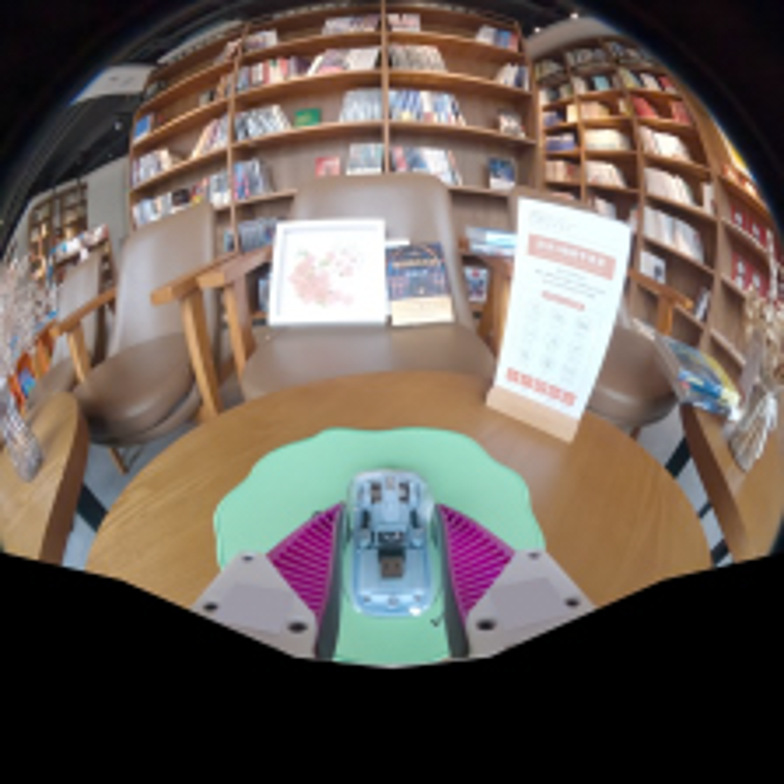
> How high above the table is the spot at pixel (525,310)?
111 mm
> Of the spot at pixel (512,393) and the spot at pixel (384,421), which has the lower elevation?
the spot at pixel (384,421)
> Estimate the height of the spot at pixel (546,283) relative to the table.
144 mm
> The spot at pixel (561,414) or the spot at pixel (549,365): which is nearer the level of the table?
the spot at pixel (561,414)
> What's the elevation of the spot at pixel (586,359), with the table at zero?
86 mm
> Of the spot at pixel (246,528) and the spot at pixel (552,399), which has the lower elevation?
the spot at pixel (246,528)
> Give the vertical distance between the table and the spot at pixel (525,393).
24 mm
